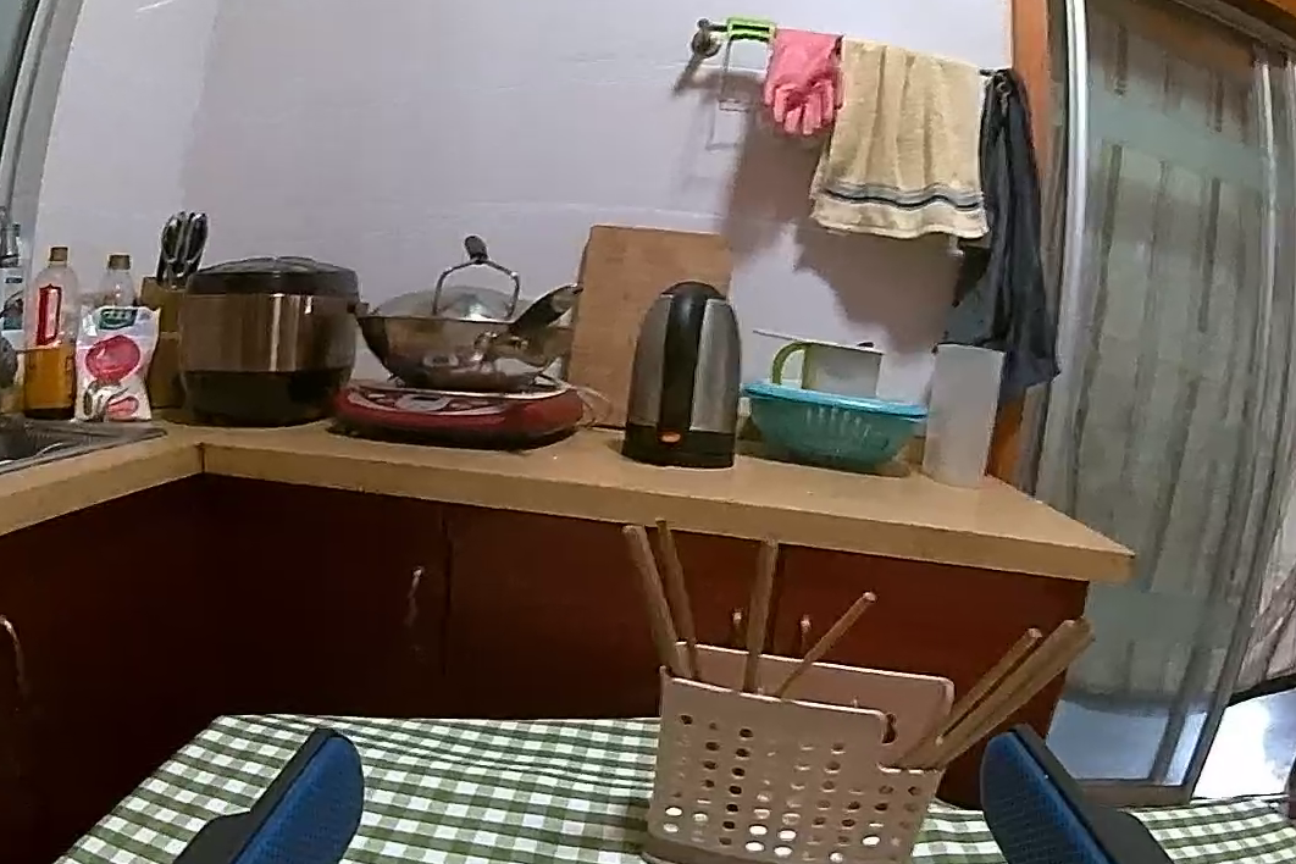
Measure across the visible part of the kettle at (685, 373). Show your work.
Actual size: about 13.9 cm
Edges: (632, 368), (740, 379)
Apparent size = sqrt((740 - 632)^2 + (379 - 368)^2) = 109 px
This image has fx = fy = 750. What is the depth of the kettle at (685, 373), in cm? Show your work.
Distance from the camera = focal length * actual size / apparent size = 750 * 13.9 / 109 = 95.6 cm
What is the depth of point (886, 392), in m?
1.288
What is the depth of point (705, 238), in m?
1.239
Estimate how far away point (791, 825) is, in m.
0.447
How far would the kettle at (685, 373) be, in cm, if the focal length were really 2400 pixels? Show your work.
Distance from the camera = focal length * actual size / apparent size = 2400 * 13.9 / 109 = 306.1 cm
